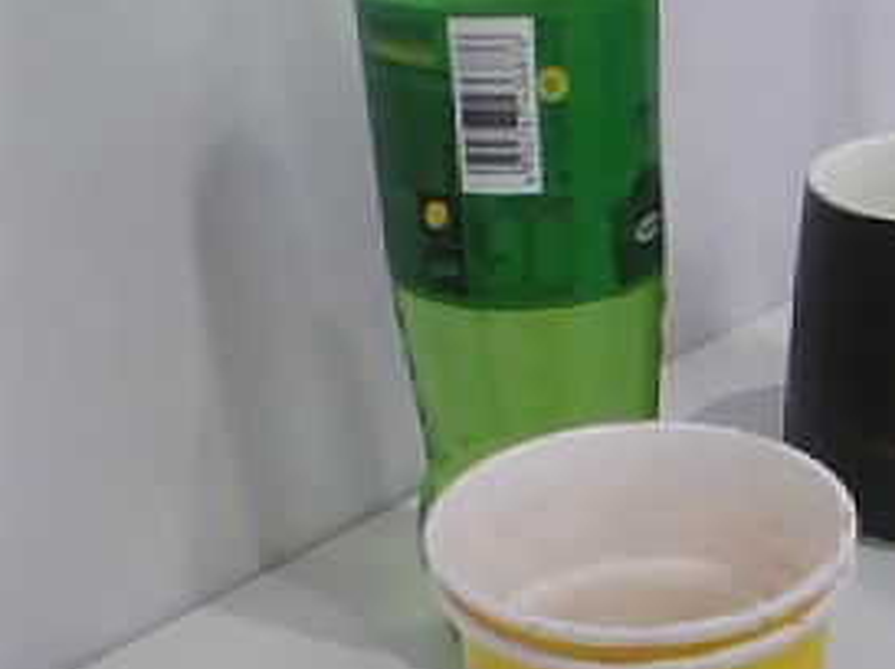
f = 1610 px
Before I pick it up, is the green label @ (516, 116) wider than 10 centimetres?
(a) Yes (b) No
b
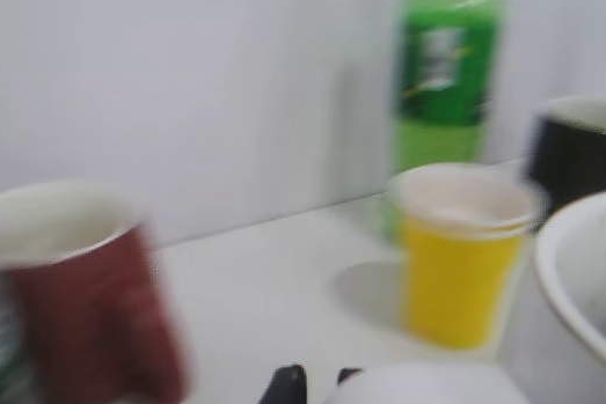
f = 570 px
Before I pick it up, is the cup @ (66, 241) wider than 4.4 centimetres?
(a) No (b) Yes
b
